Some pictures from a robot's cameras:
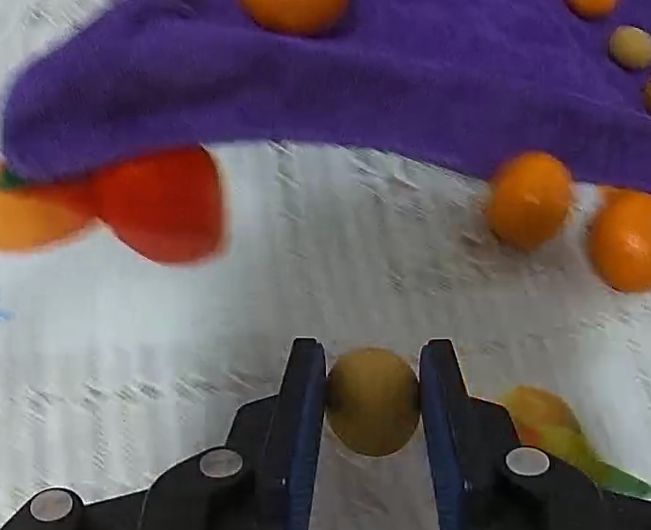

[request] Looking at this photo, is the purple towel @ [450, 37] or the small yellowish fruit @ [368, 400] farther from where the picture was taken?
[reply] the purple towel
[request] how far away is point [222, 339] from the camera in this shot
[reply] around 15.3 cm
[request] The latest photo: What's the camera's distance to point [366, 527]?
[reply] around 13.7 cm
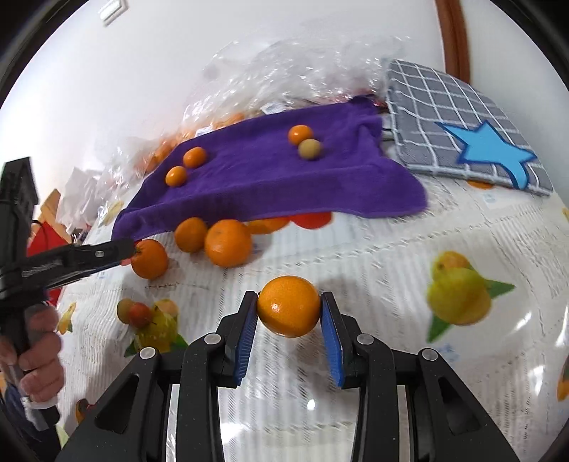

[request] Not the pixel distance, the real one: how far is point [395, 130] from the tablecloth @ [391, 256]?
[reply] around 18.9 cm
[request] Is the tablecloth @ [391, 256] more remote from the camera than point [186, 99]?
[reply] no
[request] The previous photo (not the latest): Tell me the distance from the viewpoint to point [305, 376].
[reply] around 10.7 cm
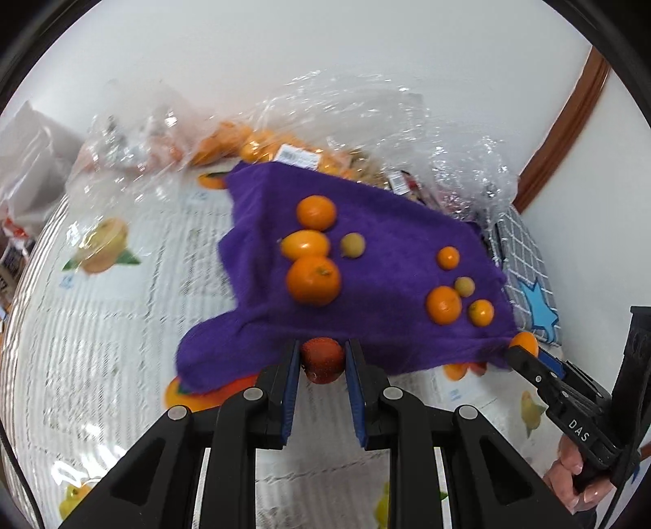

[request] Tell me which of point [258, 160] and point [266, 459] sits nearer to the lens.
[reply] point [266, 459]
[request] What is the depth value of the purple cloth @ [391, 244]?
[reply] around 29.8 cm
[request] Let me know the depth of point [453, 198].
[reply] around 37.7 cm
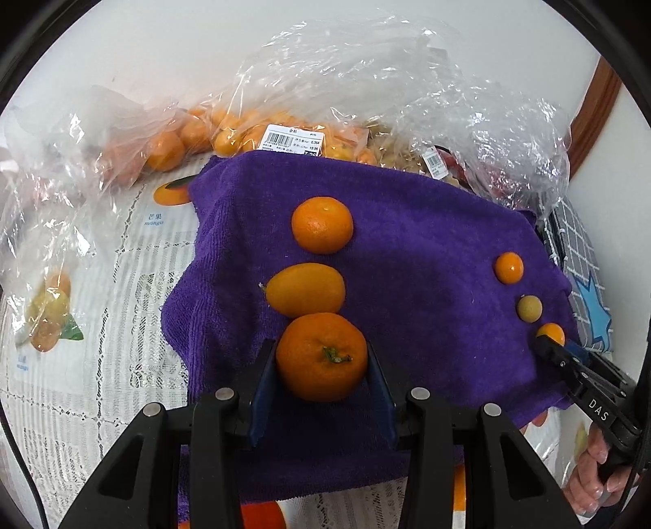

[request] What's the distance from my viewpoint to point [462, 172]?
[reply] around 23.7 cm
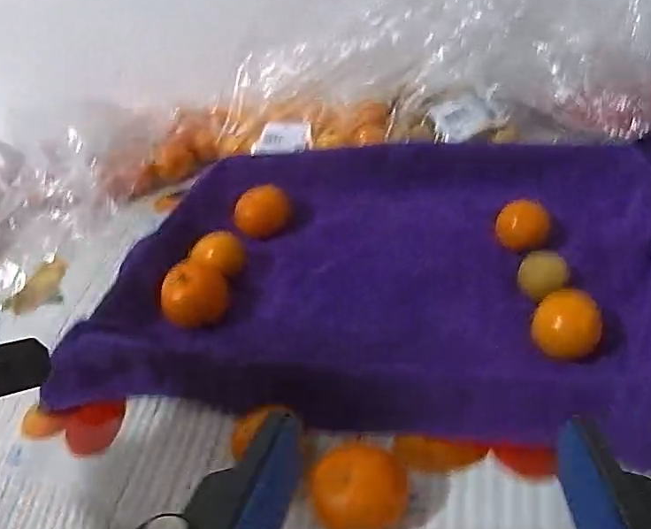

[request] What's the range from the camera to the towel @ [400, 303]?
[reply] around 31.0 cm
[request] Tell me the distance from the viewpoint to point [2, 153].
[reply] around 70.9 cm
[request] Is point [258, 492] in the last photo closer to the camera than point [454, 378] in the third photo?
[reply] yes
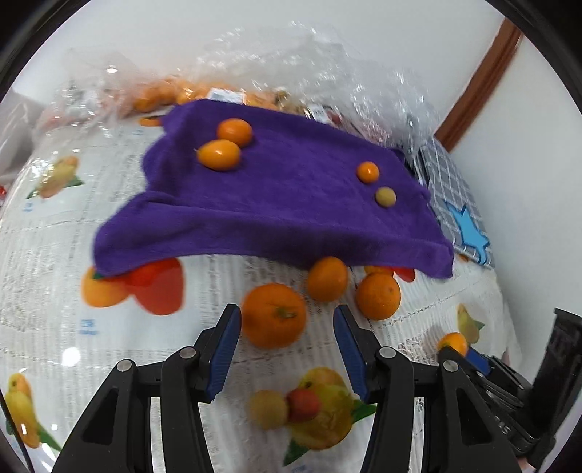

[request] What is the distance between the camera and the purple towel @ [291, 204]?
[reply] around 21.8 cm
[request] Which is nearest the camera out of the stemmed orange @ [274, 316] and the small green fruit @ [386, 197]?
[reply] the stemmed orange
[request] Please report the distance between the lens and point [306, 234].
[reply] around 16.5 cm
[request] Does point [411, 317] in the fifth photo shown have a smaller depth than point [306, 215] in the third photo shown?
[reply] no
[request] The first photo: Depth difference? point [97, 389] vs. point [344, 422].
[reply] around 2.0 cm
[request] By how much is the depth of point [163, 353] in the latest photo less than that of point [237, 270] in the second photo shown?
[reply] 6.6 cm
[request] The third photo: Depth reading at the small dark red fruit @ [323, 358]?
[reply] around 11.1 cm
